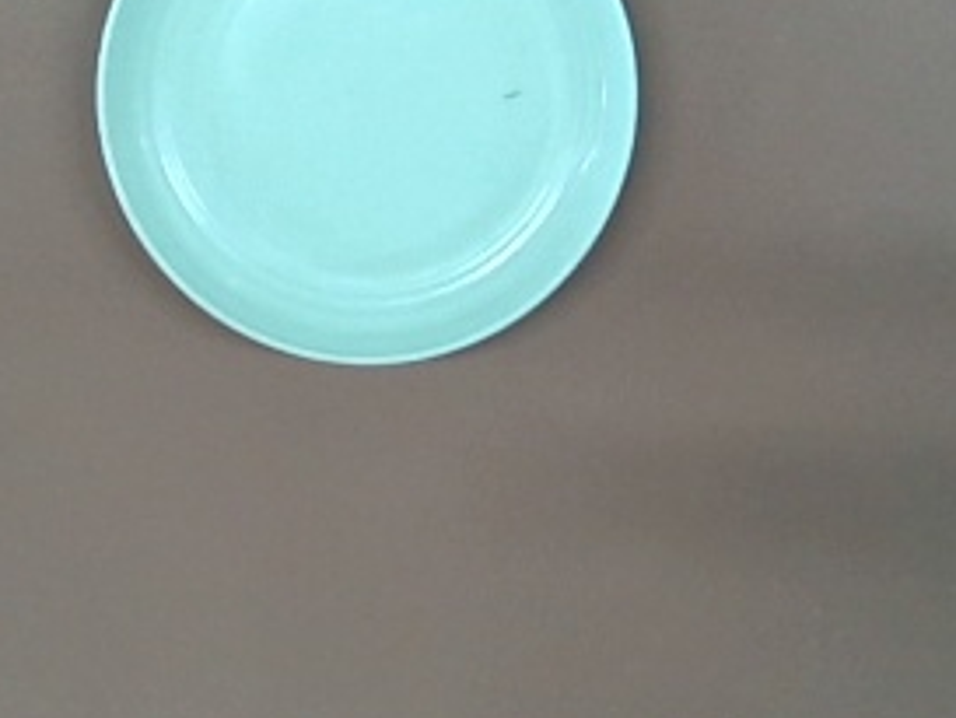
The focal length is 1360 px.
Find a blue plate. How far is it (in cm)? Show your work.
Pixel: (365, 68)
Opposite edges: (99, 94), (635, 94)
Size in pixels = 635 - 99 = 536 px
Actual size ~ 19.7 cm
Depth = focal length * actual size / size in pixels = 1360 * 19.7 / 536 = 50.0 cm
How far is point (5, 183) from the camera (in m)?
0.539
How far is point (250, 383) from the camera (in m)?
0.553
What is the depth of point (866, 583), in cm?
55.7
